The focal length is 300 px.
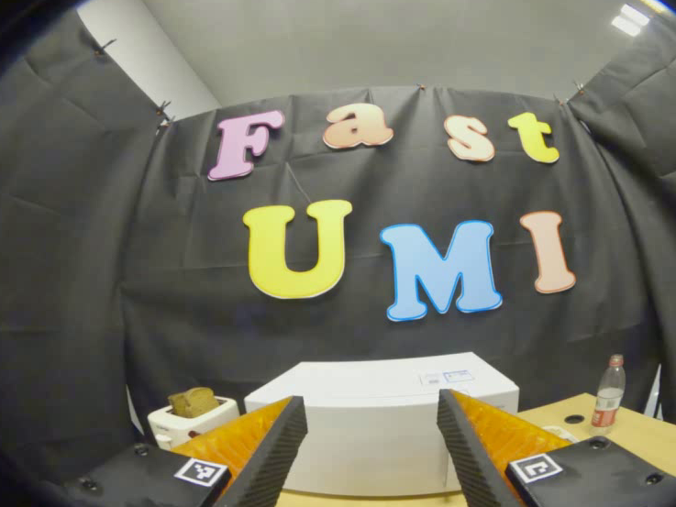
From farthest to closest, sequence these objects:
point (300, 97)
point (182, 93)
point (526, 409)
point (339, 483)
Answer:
point (182, 93) → point (300, 97) → point (526, 409) → point (339, 483)

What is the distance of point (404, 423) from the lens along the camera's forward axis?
14.19 inches

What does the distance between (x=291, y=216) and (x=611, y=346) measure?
1236 mm

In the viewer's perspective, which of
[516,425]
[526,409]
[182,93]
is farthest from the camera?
[182,93]

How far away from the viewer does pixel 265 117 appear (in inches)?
43.58

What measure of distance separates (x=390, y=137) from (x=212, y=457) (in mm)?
1134

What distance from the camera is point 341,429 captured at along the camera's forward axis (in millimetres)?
377

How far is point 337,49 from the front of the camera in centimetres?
188.7

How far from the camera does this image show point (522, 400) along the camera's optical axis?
67.3 centimetres

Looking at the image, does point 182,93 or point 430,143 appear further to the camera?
point 182,93

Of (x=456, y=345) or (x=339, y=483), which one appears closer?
(x=339, y=483)

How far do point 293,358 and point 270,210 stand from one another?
0.549 m

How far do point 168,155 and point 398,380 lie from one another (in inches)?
49.21

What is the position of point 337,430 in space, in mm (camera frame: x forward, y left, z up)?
(378, 10, -310)

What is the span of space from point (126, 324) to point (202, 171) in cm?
70.1

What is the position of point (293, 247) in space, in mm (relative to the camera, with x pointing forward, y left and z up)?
(935, 145, 21)

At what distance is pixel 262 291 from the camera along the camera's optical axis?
88.9cm

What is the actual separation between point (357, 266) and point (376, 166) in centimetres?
41.2

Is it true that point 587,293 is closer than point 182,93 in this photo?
Yes

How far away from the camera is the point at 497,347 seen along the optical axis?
76.1 centimetres

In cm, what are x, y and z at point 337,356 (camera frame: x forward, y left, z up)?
(84.8, 0.8, -35.6)

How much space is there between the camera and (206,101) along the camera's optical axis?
7.152 ft

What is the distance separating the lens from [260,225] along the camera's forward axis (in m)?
0.943
